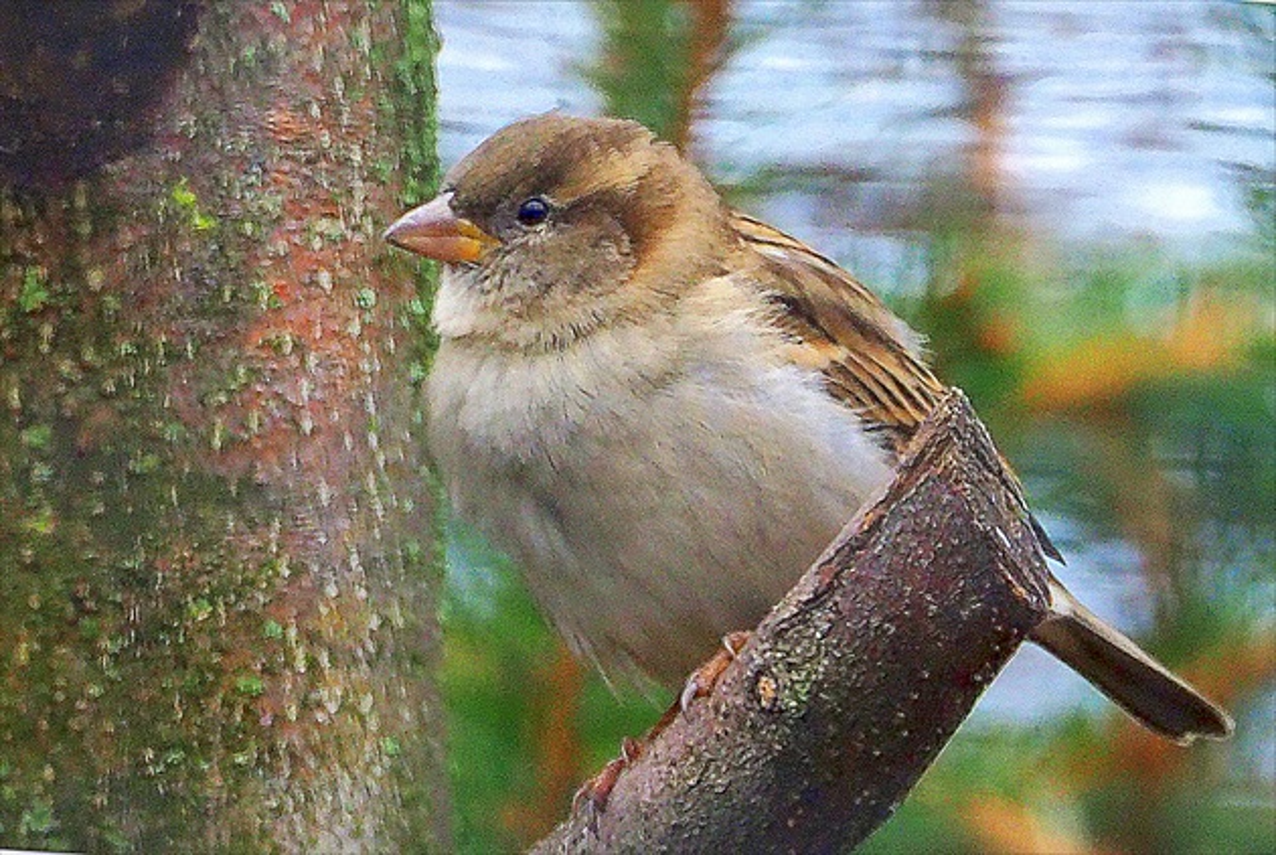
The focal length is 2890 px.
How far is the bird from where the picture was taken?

Looks like 373mm.

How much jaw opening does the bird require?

Around 58mm, I'd say.

